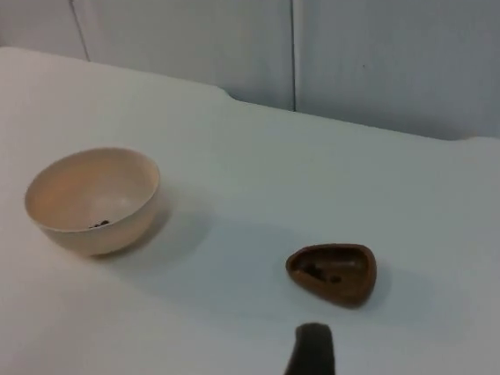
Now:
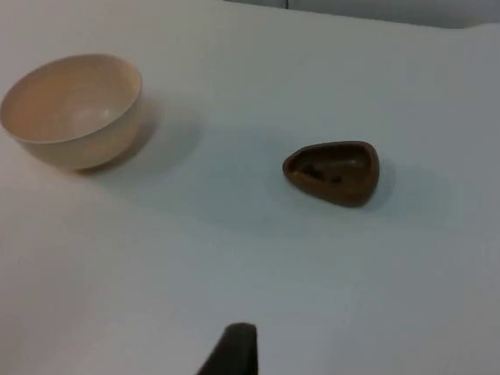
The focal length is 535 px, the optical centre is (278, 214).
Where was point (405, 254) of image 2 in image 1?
[398, 359]
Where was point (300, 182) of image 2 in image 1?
[301, 281]
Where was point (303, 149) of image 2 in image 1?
[305, 249]
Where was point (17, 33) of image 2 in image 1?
[45, 117]
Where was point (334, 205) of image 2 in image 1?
[332, 305]
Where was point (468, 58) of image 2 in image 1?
[462, 170]
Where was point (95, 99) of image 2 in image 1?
[114, 188]
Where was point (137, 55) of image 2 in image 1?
[156, 147]
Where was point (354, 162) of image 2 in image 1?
[353, 264]
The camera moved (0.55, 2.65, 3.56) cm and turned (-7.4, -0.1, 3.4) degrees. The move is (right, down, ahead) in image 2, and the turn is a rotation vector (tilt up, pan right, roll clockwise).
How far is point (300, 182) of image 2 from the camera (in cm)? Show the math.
In image 1: (301, 281)
Lens distortion: small
Without the rotation = (301, 281) rotated by (7.4, 0.1, -3.4) degrees = (304, 210)
Disparity in y = 210 − 182 = 28 px
Pixels from centre = 210 − 214 = -4 px
Depth = (focal length × move down − pixels from centre × move ahead) ÷ disparity = (535 × 2.65 − (-4) × 3.56) ÷ 28 = (1417.75 − (-14.24)) ÷ 28 = 1431.99 ÷ 28 = 51.1 cm
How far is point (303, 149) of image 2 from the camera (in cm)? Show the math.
In image 1: (305, 249)
Lens distortion: small
Without the rotation = (305, 249) rotated by (7.4, 0.1, -3.4) degrees = (306, 178)
Disparity in y = 178 − 149 = 29 px
Pixels from centre = 178 − 214 = -36 px
Depth = (focal length × move down − pixels from centre × move ahead) ÷ disparity = (535 × 2.65 − (-36) × 3.56) ÷ 29 = (1417.75 − (-128.16)) ÷ 29 = 1545.91 ÷ 29 = 53.3 cm
